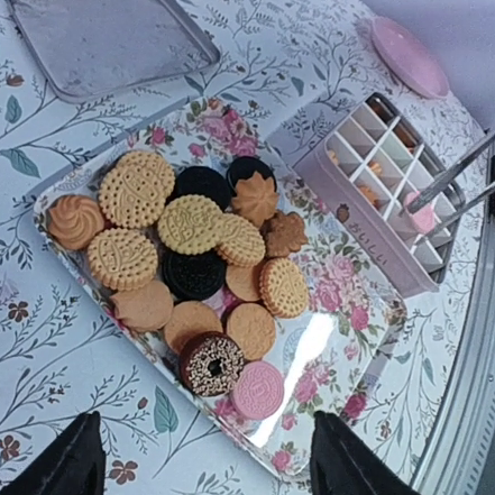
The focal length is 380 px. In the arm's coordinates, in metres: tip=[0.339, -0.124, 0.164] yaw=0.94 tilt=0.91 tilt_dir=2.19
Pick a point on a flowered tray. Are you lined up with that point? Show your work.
Flowered tray: pixel (323, 351)
Spot straight below the gripper: (117, 408)
Error right in the image ≈ 0.169 m
Error up in the image ≈ 0.044 m
Image right, in the arm's axes = (cos(yaw), sin(yaw)) = (cos(0.94), sin(0.94)) = (0.590, 0.808)
Image up, in the arm's axes = (-sin(yaw), cos(yaw)) = (-0.808, 0.590)
Move = error right · image right + error up · image up = 0.169 · (0.590, 0.808) + 0.044 · (-0.808, 0.590) = (0.064, 0.163) m
Goal = tip + move = (0.339, -0.124) + (0.064, 0.163) = (0.403, 0.039) m
Length of the move = √(0.064² + 0.163²) = 0.175 m
Lined up (within 0.02 m)? 0.175 ≥ 0.02, so no
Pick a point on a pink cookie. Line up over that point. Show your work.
Pink cookie: pixel (258, 393)
Spot straight below the gripper: (117, 408)
Error right in the image ≈ 0.101 m
Error up in the image ≈ 0.012 m
Image right, in the arm's axes = (cos(yaw), sin(yaw)) = (cos(0.94), sin(0.94)) = (0.590, 0.808)
Image up, in the arm's axes = (-sin(yaw), cos(yaw)) = (-0.808, 0.590)
Move = error right · image right + error up · image up = 0.101 · (0.590, 0.808) + 0.012 · (-0.808, 0.590) = (0.050, 0.089) m
Goal = tip + move = (0.339, -0.124) + (0.050, 0.089) = (0.389, -0.035) m
Length of the move = √(0.050² + 0.089²) = 0.102 m
Lined up to begin with (within 0.02 m)? 0.102 ≥ 0.02, so no
